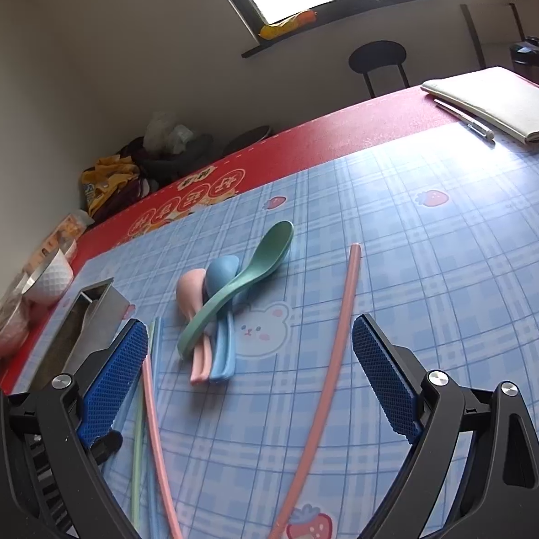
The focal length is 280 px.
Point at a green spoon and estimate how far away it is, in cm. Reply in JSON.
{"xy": [273, 247], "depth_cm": 24.0}
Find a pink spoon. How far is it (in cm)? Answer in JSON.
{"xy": [189, 288], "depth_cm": 25.7}
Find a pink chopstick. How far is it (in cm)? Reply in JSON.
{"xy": [354, 259], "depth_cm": 19.6}
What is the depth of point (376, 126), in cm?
34.7
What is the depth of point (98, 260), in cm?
54.7
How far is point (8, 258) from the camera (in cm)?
71.0
